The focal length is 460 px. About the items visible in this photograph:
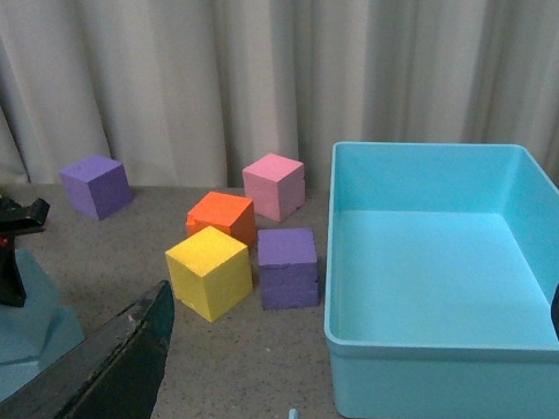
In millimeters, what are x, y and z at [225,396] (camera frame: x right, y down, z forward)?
(-45, 158, 399)

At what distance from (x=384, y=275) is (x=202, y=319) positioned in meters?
0.20

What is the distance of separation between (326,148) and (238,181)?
0.15m

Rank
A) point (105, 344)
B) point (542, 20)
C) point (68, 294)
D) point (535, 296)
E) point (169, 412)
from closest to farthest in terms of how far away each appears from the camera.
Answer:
point (105, 344) → point (169, 412) → point (535, 296) → point (68, 294) → point (542, 20)

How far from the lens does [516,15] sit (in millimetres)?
575

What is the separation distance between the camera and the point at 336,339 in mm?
316

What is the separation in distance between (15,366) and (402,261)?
382 millimetres

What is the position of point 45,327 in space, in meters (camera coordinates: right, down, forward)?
(-0.176, 0.089, 0.364)

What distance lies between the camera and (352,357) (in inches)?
12.59

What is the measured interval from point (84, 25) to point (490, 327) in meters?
0.61

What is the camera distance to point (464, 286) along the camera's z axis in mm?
486

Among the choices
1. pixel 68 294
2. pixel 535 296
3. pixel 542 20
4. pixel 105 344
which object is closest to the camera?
pixel 105 344

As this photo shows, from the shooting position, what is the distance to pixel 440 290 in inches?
19.03

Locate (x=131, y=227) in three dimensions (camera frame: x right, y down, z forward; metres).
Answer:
(-0.193, 0.024, 0.620)

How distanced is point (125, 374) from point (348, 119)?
0.61 m

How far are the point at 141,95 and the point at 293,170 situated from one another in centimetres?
23.7

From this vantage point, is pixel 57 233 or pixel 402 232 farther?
pixel 57 233

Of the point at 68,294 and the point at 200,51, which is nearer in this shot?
the point at 68,294

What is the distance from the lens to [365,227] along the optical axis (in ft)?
1.93

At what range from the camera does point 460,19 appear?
0.55m

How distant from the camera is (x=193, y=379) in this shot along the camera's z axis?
0.41 metres

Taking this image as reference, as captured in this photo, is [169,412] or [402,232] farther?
[402,232]

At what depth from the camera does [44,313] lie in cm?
36.3
